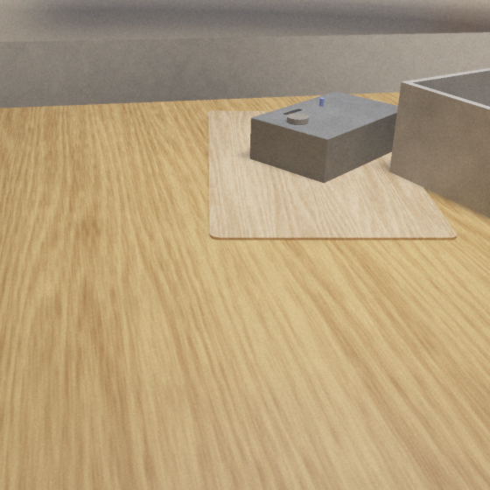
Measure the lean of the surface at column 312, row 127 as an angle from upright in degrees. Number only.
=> 89
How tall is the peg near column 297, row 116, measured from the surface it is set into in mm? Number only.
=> 6
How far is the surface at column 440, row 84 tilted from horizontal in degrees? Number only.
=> 90
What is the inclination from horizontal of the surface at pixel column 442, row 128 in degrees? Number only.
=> 90
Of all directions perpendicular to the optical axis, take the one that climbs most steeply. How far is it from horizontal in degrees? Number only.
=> 63
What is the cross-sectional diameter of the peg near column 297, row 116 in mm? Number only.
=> 23
